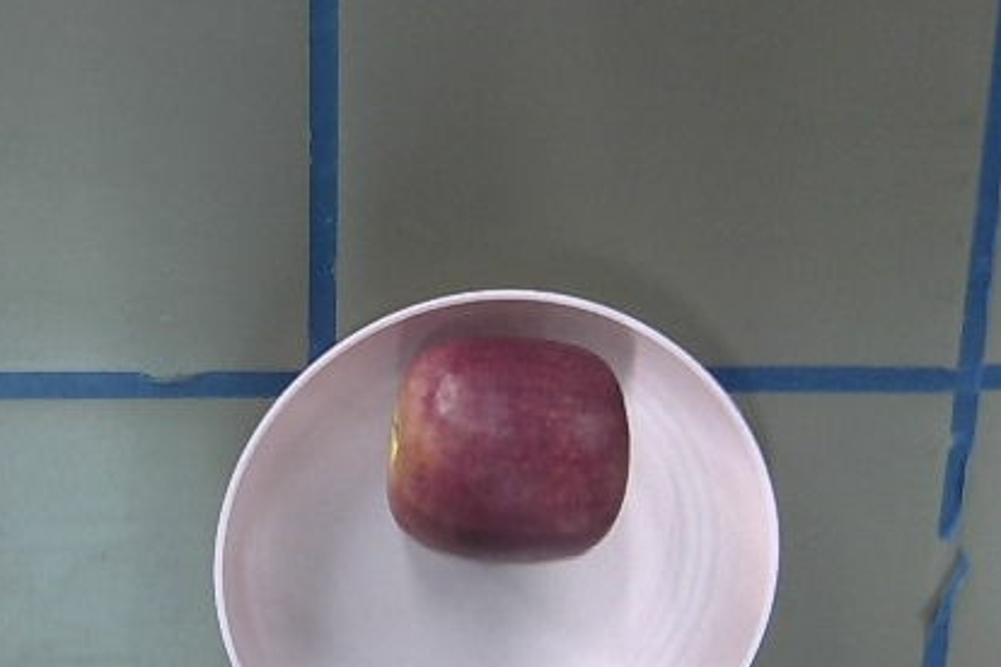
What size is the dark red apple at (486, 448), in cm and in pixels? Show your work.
True size ≈ 7.0 cm
Edges: (392, 448), (627, 448)
Size in pixels = 627 - 392 = 235 px
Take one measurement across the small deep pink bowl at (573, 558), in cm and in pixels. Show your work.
True size ≈ 19.7 cm
Edges: (216, 558), (777, 558)
Size in pixels = 777 - 216 = 561 px
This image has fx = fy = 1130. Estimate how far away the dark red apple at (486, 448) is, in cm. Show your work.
Depth = focal length · true size / size in pixels = 1130 · 7.0 / 235 = 33.7 cm
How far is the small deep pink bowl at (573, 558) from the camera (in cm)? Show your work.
Depth = focal length · true size / size in pixels = 1130 · 19.7 / 561 = 39.7 cm
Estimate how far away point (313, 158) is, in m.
0.39
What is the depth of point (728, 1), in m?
0.39
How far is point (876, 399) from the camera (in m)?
0.42
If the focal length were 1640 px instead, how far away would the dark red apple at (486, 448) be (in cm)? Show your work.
Depth = focal length · true size / size in pixels = 1640 · 7.0 / 235 = 48.9 cm
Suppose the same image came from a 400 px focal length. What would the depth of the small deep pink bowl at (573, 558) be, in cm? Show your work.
Depth = focal length · true size / size in pixels = 400 · 19.7 / 561 = 14.0 cm
